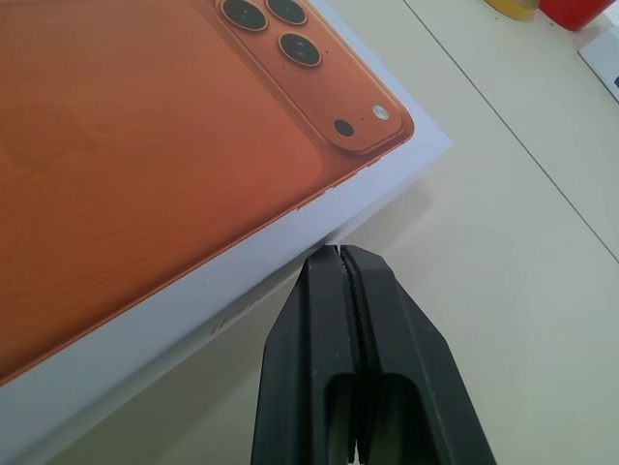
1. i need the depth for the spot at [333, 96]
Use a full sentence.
The range from the camera to the spot at [333, 96] is 11.6 centimetres.
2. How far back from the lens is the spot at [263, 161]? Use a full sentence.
The spot at [263, 161] appears at a camera distance of 9.5 centimetres.
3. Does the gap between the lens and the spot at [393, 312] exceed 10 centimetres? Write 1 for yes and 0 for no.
0
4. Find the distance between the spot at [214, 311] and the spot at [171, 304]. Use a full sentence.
The spot at [214, 311] and the spot at [171, 304] are 0.8 centimetres apart.
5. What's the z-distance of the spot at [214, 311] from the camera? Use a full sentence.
The camera is separated from the spot at [214, 311] by 7.5 centimetres.
